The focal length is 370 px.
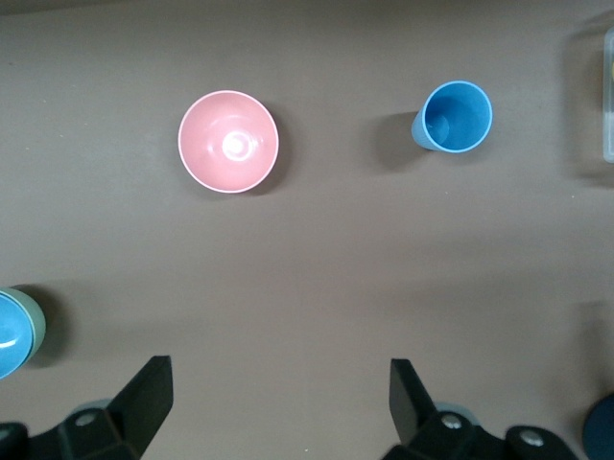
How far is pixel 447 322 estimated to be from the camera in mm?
577

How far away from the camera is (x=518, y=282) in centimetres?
56.7

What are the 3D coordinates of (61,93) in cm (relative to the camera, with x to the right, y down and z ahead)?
(-37.1, -20.7, 55.0)

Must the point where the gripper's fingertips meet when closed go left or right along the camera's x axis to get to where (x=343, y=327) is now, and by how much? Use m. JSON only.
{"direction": "right", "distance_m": 0.065}

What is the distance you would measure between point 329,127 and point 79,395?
0.595 m

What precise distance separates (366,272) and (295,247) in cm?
11.4

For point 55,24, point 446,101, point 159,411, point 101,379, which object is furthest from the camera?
point 101,379

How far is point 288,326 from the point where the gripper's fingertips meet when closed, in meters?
0.431

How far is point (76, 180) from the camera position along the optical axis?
566mm

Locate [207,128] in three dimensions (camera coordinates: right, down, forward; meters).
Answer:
(-0.144, -0.146, 0.524)

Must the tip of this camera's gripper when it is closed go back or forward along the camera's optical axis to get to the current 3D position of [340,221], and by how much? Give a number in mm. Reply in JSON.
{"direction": "forward", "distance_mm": 399}

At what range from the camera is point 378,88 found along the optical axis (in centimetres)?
53.8

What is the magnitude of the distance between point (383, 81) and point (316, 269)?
0.967 feet

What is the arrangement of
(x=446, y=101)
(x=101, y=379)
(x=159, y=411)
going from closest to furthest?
(x=159, y=411) → (x=446, y=101) → (x=101, y=379)

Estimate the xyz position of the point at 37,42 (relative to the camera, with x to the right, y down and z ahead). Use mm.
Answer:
(-400, -279, 542)

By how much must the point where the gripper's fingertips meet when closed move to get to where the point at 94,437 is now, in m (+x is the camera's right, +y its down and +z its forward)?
(-0.046, -0.005, -0.066)

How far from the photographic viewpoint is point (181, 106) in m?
0.548

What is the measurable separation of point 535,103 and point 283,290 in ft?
1.525

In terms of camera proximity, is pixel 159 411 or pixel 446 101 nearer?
pixel 159 411

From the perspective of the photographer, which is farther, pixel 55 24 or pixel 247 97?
pixel 55 24

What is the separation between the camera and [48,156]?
1.845 ft

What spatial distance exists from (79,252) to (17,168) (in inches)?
6.20

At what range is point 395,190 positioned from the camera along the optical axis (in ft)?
1.820

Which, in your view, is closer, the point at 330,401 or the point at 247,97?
the point at 247,97

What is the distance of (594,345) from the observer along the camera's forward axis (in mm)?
576

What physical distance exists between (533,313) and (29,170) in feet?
2.661

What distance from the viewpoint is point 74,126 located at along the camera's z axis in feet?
1.823
